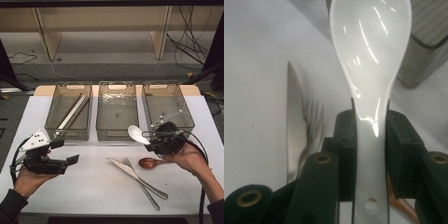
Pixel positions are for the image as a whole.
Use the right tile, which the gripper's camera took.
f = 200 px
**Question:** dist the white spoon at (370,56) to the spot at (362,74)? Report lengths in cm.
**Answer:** 0.8 centimeters

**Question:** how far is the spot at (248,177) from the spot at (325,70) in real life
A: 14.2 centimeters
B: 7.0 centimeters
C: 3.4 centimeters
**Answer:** A

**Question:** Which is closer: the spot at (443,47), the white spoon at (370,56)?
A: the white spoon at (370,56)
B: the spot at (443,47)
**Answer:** A

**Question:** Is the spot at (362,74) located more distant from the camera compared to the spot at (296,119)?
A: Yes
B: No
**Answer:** B

